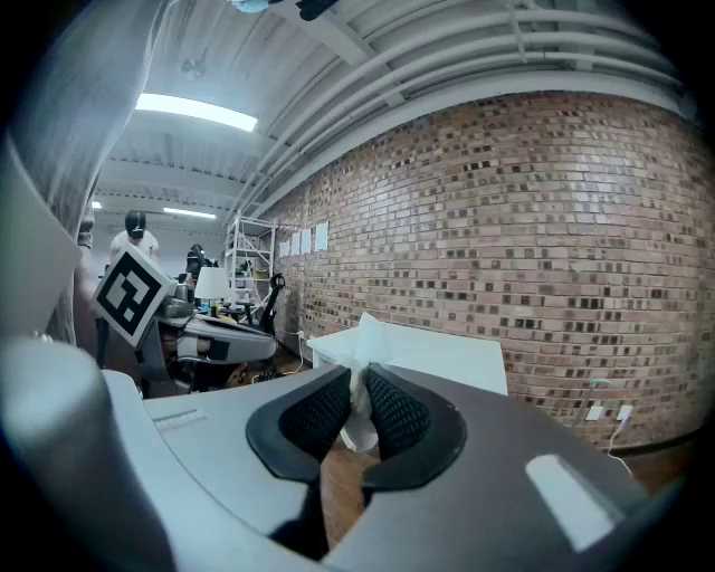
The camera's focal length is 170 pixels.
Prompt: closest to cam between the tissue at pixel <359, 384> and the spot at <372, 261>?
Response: The tissue at pixel <359, 384>

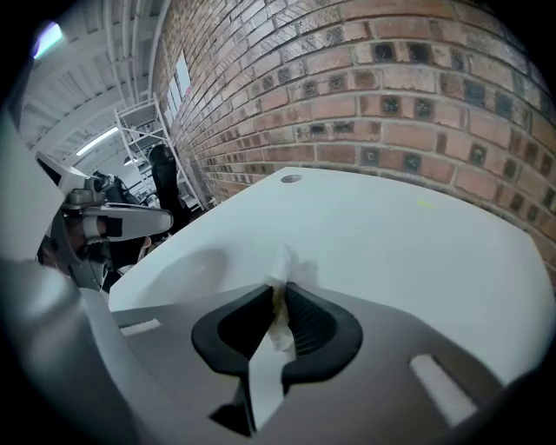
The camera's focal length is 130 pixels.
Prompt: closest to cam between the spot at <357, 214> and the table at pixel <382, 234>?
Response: The table at pixel <382, 234>

